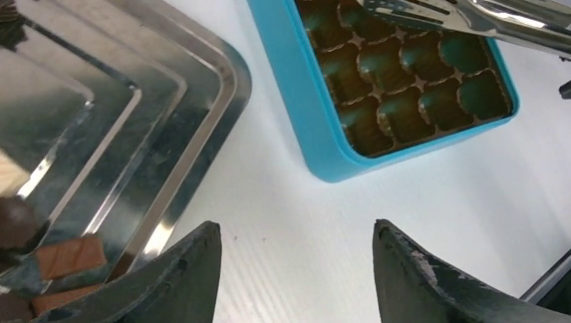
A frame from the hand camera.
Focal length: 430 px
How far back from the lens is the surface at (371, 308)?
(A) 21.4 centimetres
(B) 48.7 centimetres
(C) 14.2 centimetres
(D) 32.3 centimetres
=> D
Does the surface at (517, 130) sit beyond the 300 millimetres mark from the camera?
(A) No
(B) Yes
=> B
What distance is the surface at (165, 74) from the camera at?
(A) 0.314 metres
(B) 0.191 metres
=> A
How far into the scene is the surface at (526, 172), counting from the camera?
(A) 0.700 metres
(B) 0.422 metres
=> B
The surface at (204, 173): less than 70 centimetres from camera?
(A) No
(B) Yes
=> B
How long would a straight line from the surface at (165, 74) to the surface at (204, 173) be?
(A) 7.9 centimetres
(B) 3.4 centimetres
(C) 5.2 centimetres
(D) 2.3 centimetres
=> A
